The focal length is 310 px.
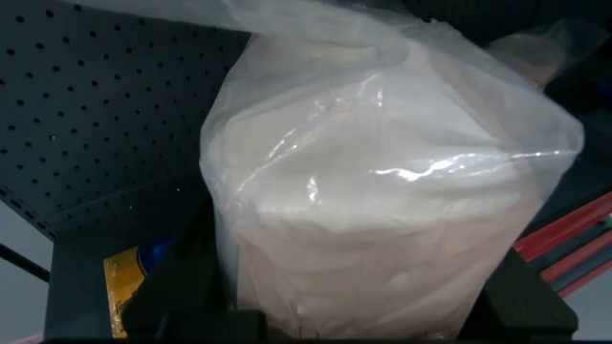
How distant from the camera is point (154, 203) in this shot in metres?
0.48

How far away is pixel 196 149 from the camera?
46.2 centimetres

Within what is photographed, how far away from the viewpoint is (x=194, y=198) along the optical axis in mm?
483

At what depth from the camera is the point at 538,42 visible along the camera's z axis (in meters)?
0.39
